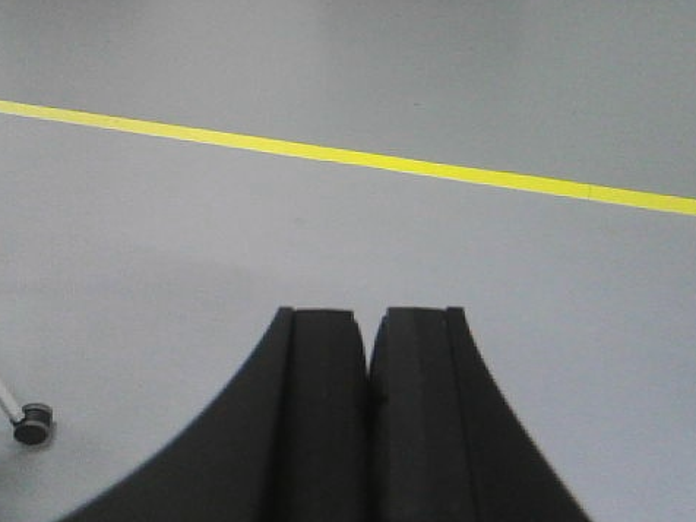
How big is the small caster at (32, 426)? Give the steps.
Physical size ≈ 6.0 cm
Opposite edges: (32, 404), (32, 445)
Size in pixels = 445 − 404 = 41 px
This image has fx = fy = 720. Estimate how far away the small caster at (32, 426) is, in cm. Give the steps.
Depth = focal length × physical size ÷ size in pixels = 720 × 6.0 ÷ 41 = 105.4 cm
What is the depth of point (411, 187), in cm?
157.9
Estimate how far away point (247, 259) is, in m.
1.418
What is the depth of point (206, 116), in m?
1.886
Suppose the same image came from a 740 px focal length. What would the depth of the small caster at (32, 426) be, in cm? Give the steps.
Depth = focal length × physical size ÷ size in pixels = 740 × 6.0 ÷ 41 = 108.3 cm
